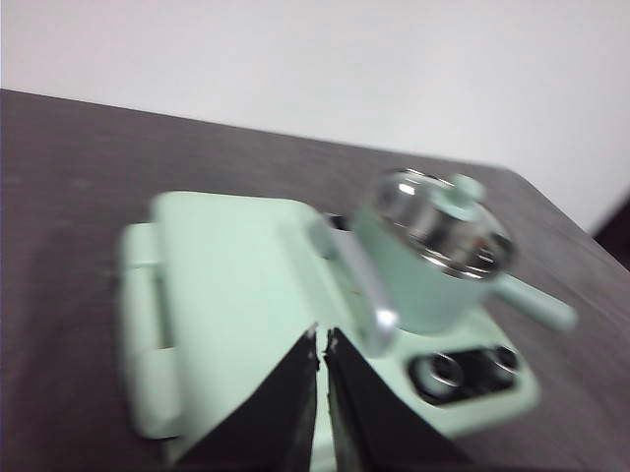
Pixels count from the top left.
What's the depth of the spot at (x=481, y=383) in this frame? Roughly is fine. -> 41 cm
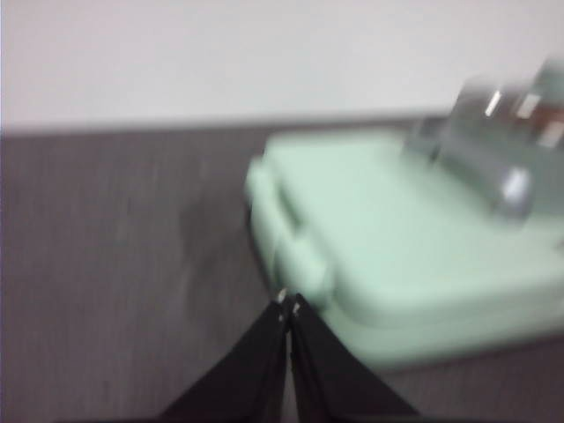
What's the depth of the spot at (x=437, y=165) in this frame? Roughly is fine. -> 36 cm
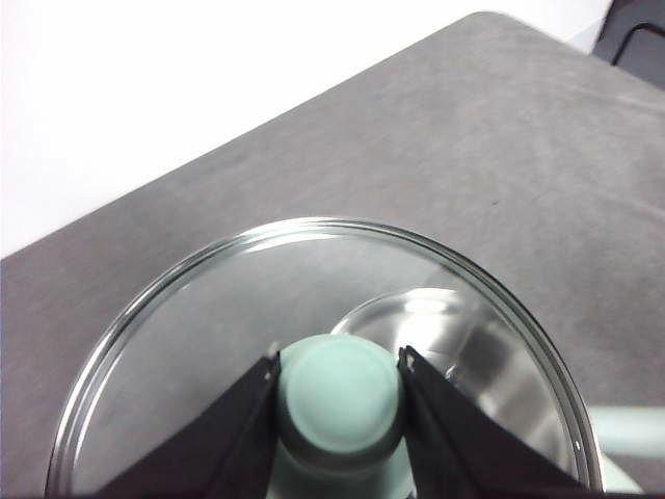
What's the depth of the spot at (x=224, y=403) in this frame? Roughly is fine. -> 9 cm
